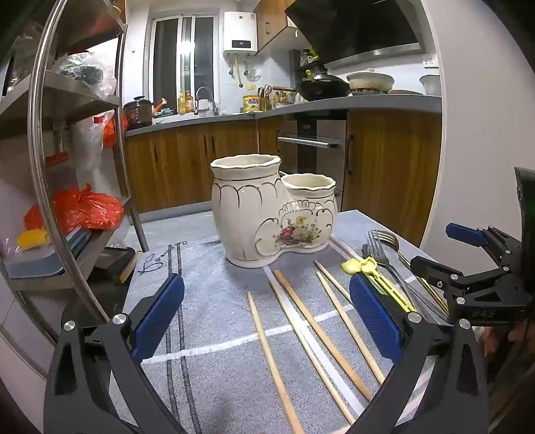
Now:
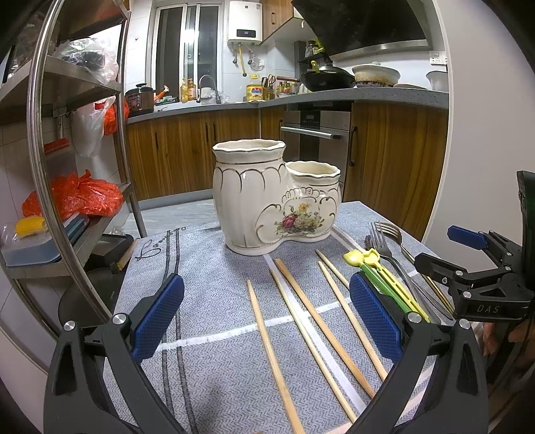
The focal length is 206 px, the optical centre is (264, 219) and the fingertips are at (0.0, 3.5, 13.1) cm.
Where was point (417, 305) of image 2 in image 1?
[415, 309]
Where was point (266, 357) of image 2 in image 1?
[266, 365]
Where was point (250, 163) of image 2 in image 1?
[247, 179]
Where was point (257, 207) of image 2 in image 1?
[255, 222]
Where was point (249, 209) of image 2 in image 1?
[247, 223]
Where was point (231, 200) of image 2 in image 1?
[229, 215]
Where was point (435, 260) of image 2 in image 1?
[431, 264]
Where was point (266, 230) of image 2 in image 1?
[264, 243]
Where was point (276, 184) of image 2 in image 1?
[273, 198]
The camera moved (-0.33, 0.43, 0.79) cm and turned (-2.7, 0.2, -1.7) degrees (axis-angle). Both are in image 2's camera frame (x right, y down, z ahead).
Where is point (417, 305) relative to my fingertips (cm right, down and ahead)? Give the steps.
In image 1: (415, 309)
Lens distortion: too large to triangulate
Depth by eye ≈ 15.8 cm
Right of the camera ≈ 16.1 cm
Down from the camera ≈ 9.1 cm
From the fingertips = (right, down, depth) - fingertips = (16.1, 9.1, 15.8) - (0.0, 3.5, 13.1) = (16.1, 5.6, 2.7) cm
Between the fingers? no
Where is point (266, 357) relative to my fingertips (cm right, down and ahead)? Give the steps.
In image 1: (266, 365)
Lens distortion: too large to triangulate
Depth by eye ≈ 13.9 cm
Right of the camera ≈ 0.1 cm
Down from the camera ≈ 11.1 cm
From the fingertips = (right, down, depth) - fingertips = (0.1, 11.1, 13.9) - (0.0, 3.5, 13.1) = (0.1, 7.6, 0.8) cm
Between the fingers? no
